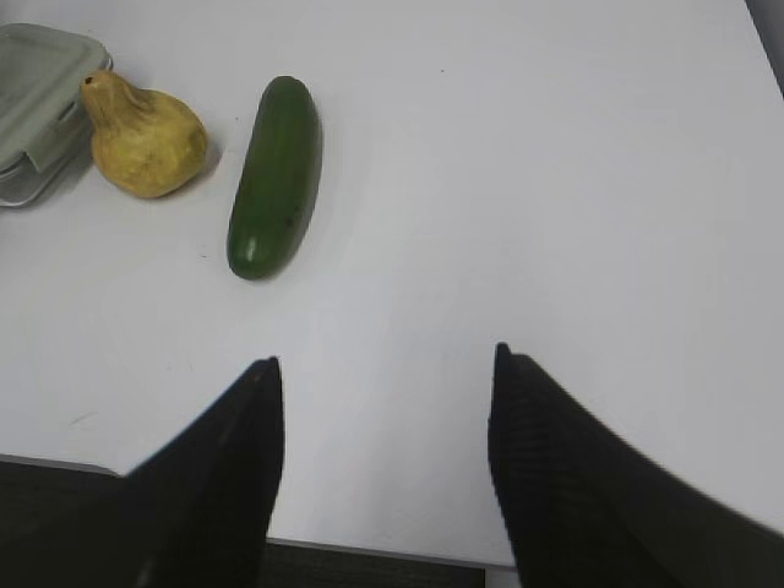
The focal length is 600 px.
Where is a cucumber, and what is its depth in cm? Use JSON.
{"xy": [278, 183], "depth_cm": 39.8}
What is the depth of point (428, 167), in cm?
45.9
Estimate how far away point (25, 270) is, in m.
0.40
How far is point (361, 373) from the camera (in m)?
0.36
